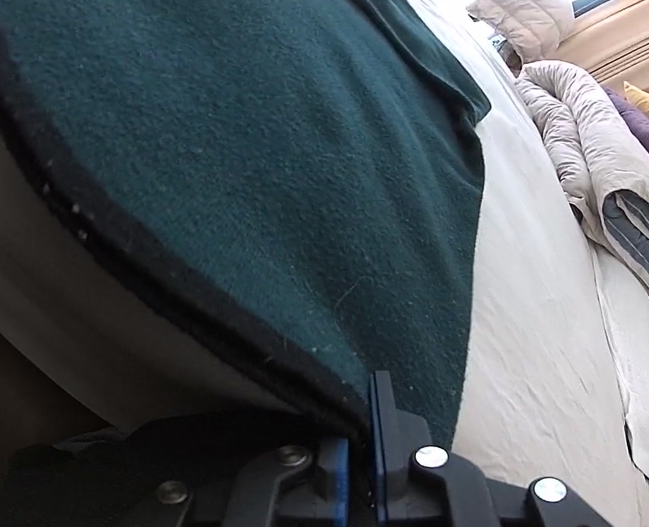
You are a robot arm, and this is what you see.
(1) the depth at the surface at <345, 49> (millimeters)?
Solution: 223 millimeters
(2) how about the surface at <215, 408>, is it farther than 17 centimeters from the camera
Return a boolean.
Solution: false
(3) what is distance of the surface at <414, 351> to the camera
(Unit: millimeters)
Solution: 158 millimeters
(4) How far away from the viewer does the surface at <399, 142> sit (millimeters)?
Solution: 219 millimeters
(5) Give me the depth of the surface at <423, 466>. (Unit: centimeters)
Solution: 6.6 centimeters
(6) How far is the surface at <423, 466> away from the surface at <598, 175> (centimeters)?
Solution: 103.7 centimeters
